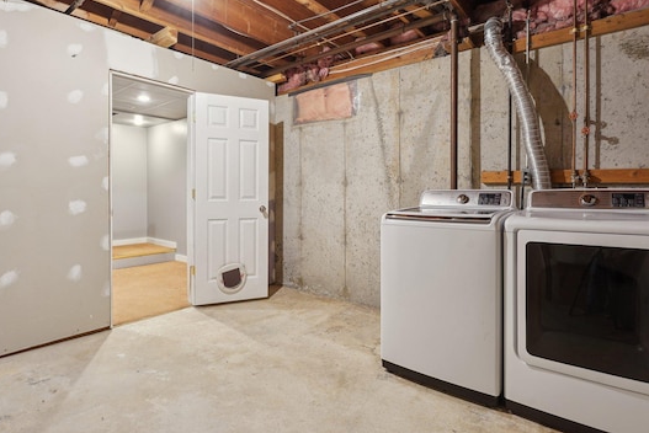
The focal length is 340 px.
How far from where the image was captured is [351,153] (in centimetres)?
336

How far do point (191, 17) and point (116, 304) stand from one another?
281cm

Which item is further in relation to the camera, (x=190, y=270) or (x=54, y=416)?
(x=190, y=270)

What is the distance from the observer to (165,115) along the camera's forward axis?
17.1 feet

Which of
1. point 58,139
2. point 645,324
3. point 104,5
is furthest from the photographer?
point 104,5

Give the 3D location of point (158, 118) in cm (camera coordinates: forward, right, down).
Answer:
(545, -266, -158)

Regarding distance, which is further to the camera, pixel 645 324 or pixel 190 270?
pixel 190 270

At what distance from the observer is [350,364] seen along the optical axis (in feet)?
7.38

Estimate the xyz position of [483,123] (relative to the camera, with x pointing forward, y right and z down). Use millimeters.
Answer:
(2671, 1252, -737)

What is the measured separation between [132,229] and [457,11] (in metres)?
5.78

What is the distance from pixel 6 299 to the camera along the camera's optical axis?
2.32 meters

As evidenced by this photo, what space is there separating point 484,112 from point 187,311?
10.1 ft

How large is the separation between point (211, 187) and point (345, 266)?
5.00 ft

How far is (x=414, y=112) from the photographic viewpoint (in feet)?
9.76

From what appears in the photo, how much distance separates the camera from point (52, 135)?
245 cm

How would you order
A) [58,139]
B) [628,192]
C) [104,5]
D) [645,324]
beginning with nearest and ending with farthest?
[645,324] < [628,192] < [58,139] < [104,5]

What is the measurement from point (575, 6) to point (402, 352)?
2483 millimetres

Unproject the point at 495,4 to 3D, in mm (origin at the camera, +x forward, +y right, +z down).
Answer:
(2686, 1376, -1712)

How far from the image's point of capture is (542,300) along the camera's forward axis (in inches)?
65.0

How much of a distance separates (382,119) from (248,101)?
4.46ft

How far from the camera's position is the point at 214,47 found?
3749mm

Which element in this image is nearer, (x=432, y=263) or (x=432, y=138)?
(x=432, y=263)

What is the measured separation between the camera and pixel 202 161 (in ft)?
10.6
